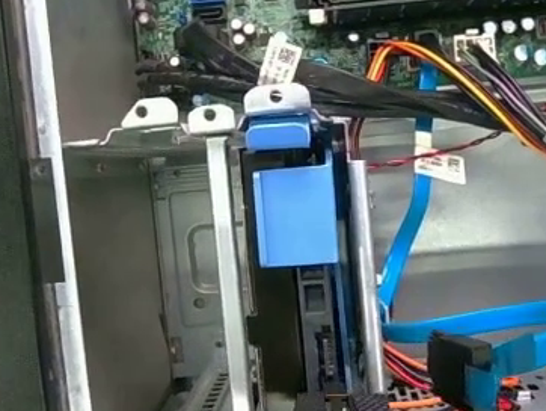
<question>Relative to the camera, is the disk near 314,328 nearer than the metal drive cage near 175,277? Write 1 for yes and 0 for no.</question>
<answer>1</answer>
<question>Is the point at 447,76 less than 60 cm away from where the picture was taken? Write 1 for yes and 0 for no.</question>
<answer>1</answer>
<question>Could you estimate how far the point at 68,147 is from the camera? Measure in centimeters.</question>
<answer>It's 16.2 cm away.</answer>
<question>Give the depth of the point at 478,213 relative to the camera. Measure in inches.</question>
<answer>Around 12.3 in.</answer>
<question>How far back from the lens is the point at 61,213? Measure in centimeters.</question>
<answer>Its depth is about 15.6 cm.</answer>
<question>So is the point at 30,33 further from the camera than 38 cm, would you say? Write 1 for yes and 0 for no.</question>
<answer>0</answer>
